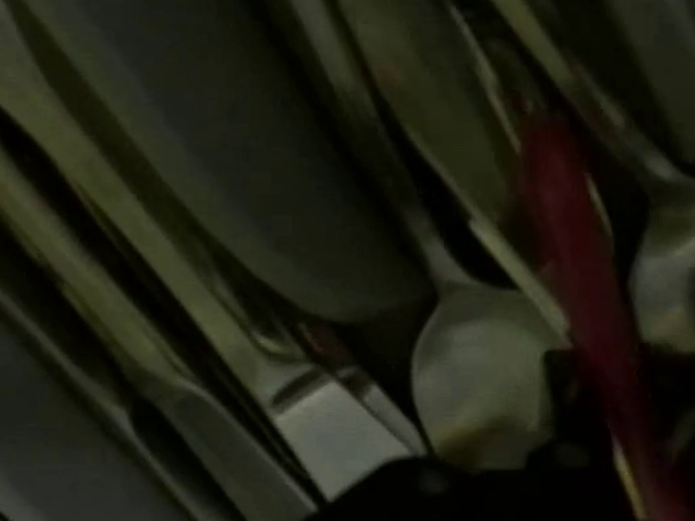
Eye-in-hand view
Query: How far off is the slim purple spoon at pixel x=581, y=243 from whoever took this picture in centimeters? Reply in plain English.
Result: The camera is 14.7 cm from the slim purple spoon at pixel x=581, y=243.
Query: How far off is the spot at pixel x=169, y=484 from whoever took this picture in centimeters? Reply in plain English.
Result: The camera is 18.9 cm from the spot at pixel x=169, y=484.
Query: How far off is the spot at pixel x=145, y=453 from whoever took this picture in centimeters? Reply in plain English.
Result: The camera is 18.6 cm from the spot at pixel x=145, y=453.
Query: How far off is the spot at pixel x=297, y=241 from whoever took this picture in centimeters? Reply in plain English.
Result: The camera is 14.4 cm from the spot at pixel x=297, y=241.
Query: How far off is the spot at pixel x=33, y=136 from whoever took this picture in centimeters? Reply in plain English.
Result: The camera is 15.2 cm from the spot at pixel x=33, y=136.
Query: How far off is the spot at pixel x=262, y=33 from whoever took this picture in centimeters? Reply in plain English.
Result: The camera is 15.2 cm from the spot at pixel x=262, y=33.
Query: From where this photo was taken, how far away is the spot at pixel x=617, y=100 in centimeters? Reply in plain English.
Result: About 13.7 cm from the camera.
